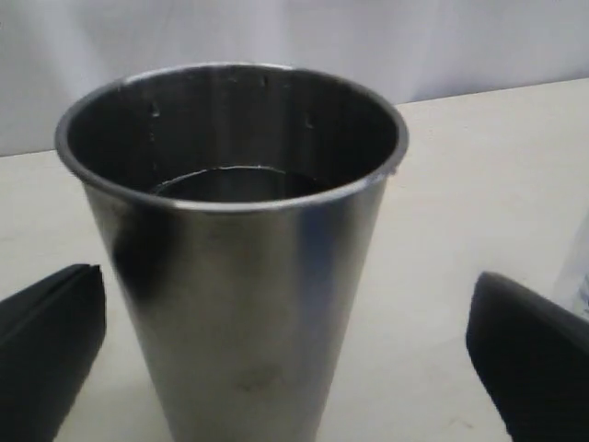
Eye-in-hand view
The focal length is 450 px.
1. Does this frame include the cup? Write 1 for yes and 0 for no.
1
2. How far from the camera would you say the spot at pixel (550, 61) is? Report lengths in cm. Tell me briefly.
Maybe 59.1 centimetres.
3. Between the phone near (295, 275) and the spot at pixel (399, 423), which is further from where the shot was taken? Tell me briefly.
There isn't a phone in this view.
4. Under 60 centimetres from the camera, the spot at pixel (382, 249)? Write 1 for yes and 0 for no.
1
